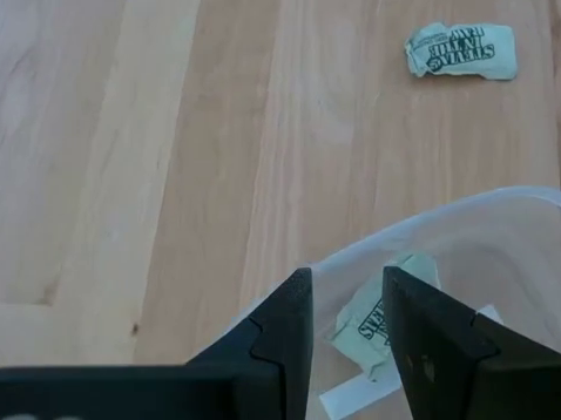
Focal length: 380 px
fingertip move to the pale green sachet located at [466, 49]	right: 6.7 cm, up: 6.8 cm, forward: 10.6 cm
